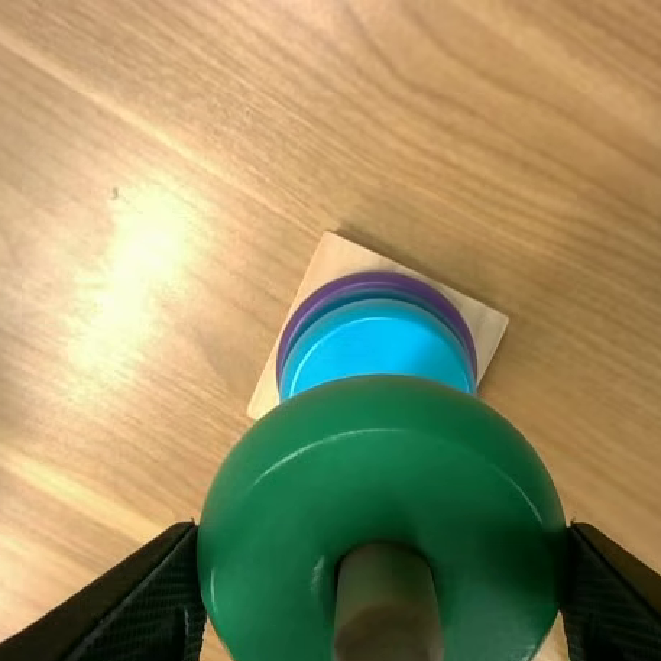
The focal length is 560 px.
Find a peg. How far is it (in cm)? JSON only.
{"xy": [388, 624], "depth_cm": 6.7}
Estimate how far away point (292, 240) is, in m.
0.240
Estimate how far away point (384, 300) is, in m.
0.178
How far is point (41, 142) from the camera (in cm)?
23.0
